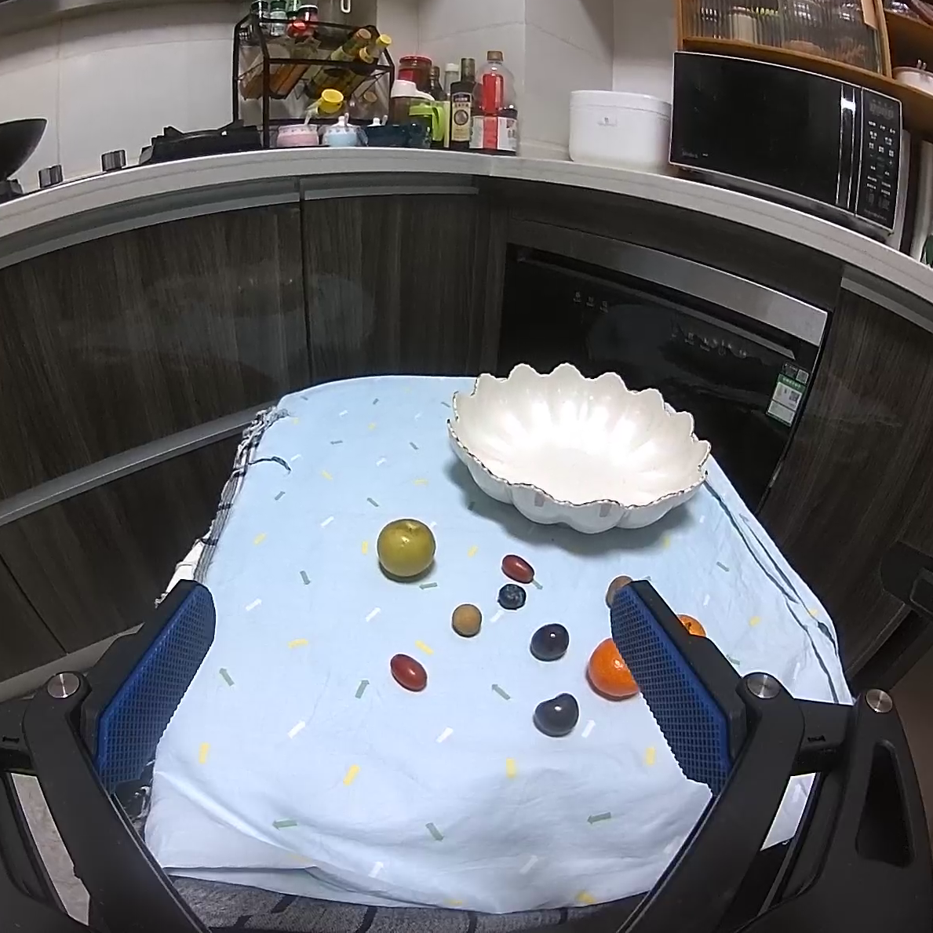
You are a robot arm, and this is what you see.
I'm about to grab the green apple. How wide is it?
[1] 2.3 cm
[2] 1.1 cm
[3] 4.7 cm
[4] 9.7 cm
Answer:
[3]
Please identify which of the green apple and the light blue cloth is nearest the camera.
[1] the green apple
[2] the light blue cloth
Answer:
[2]
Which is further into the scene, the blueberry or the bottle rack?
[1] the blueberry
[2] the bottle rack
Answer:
[2]
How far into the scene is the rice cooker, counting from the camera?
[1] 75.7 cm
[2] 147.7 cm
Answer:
[1]
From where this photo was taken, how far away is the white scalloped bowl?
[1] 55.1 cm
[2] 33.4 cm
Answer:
[1]
